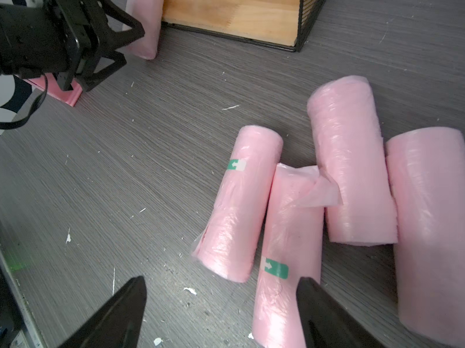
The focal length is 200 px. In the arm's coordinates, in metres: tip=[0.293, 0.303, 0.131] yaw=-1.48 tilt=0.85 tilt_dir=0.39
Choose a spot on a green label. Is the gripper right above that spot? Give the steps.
Green label: pixel (274, 267)
Spot straight below the gripper: (255, 270)
Error right in the picture ≈ 0.017 m
Error up in the picture ≈ 0.003 m
Picture right, in the arm's axes = (cos(yaw), sin(yaw)) = (cos(-1.48), sin(-1.48)) = (0.091, -0.996)
Picture up, in the arm's axes = (-sin(yaw), cos(yaw)) = (0.996, 0.091)
Move = error right × picture right + error up × picture up = 0.017 × (0.091, -0.996) + 0.003 × (0.996, 0.091) = (0.005, -0.017) m
Target = tip + move = (0.293, 0.303) + (0.005, -0.017) = (0.298, 0.286) m
Length of the move = √(0.005² + (-0.017)²) = 0.018 m
Lined up (within 0.02 m)? 0.018 < 0.02, so yes
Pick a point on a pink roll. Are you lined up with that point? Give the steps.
Pink roll: pixel (342, 111)
Spot straight below the gripper: (255, 270)
Error right in the picture ≈ 0.086 m
Error up in the picture ≈ 0.124 m
Picture right, in the arm's axes = (cos(yaw), sin(yaw)) = (cos(-1.48), sin(-1.48)) = (0.091, -0.996)
Picture up, in the arm's axes = (-sin(yaw), cos(yaw)) = (0.996, 0.091)
Move = error right × picture right + error up × picture up = 0.086 × (0.091, -0.996) + 0.124 × (0.996, 0.091) = (0.131, -0.074) m
Target = tip + move = (0.293, 0.303) + (0.131, -0.074) = (0.424, 0.229) m
Length of the move = √(0.131² + (-0.074)²) = 0.150 m
Lined up (within 0.02 m)? 0.150 ≥ 0.02, so no
